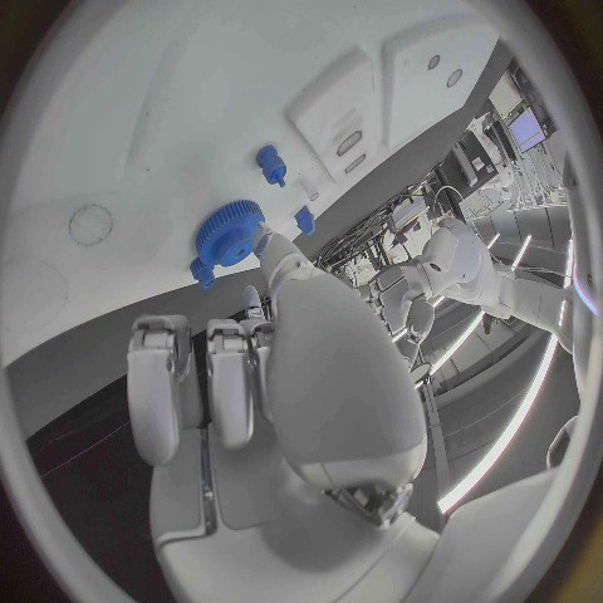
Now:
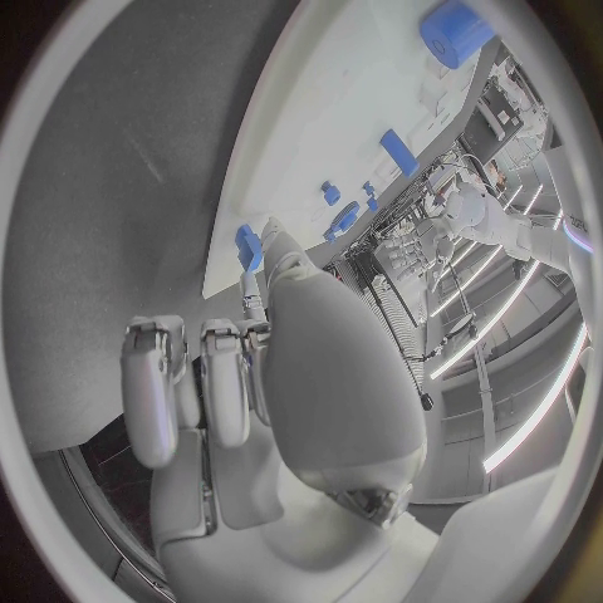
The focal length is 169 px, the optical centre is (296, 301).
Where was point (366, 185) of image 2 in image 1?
[262, 153]
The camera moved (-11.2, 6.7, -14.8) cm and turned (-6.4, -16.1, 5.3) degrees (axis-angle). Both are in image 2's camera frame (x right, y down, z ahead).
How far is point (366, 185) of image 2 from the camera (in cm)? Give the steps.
In image 1: (262, 153)
Lens distortion: too large to triangulate
Depth ≈ 22.7 cm
